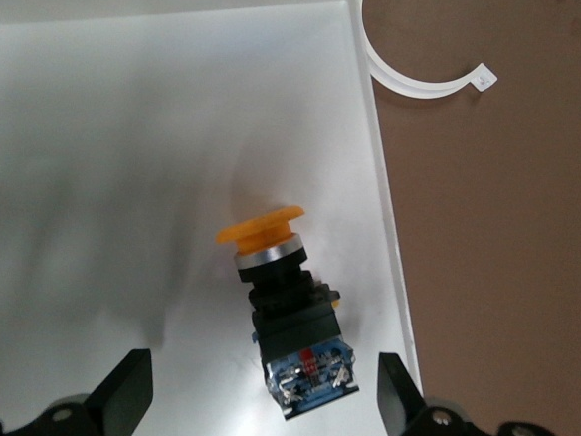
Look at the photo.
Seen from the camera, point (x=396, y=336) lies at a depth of 18.6 centimeters.
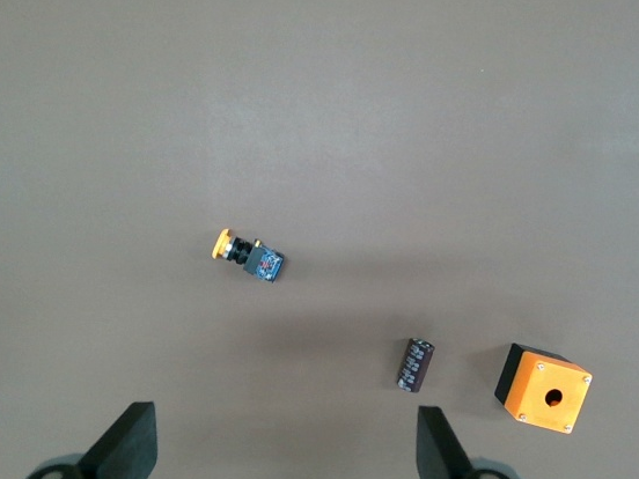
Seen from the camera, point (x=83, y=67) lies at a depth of 52.0 centimeters.
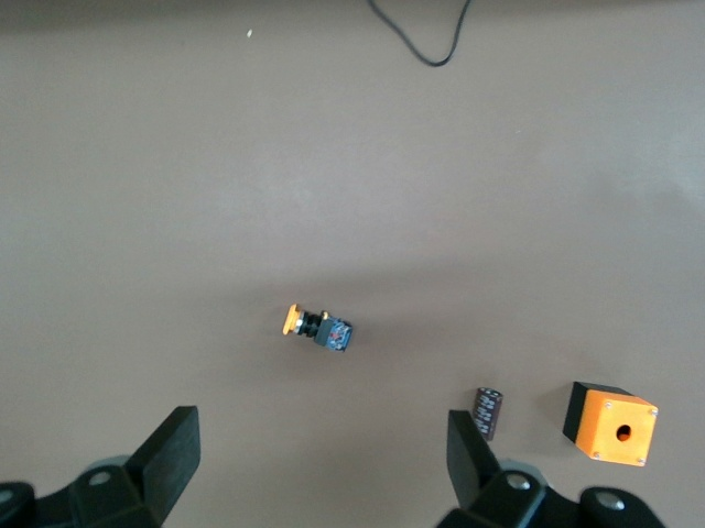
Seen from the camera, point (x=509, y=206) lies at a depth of 54.3 centimeters.
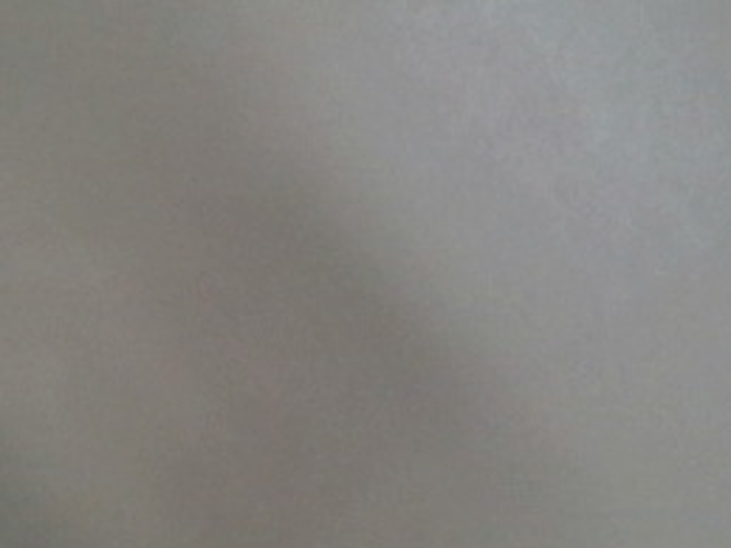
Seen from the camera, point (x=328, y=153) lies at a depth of 55.8 centimeters.
